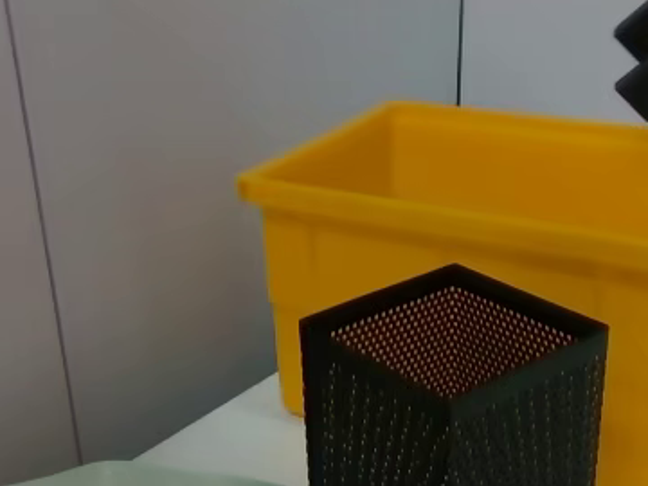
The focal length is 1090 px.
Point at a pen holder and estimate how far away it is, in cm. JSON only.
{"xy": [436, 450], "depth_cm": 32.0}
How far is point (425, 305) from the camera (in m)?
0.39
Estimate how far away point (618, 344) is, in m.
0.40
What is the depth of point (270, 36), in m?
0.59
